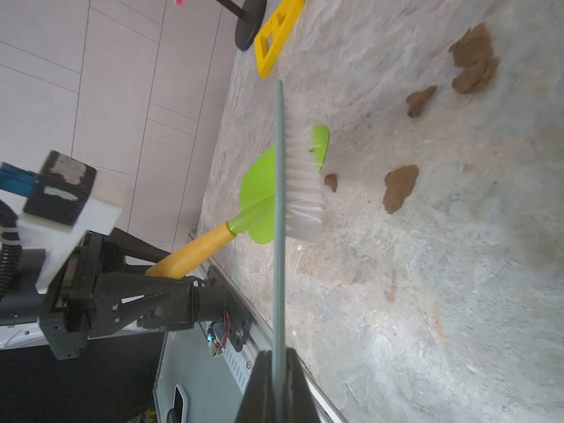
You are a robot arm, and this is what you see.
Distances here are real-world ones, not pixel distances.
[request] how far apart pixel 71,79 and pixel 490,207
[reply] Straight line: 73.9cm.
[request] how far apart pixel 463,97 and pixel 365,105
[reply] Straight line: 10.0cm.
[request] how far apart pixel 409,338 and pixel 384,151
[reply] Straight line: 17.4cm.
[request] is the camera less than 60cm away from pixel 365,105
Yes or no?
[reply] Yes
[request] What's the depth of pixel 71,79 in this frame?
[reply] Approximately 51.0cm.
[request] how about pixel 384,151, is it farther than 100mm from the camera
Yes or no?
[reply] Yes
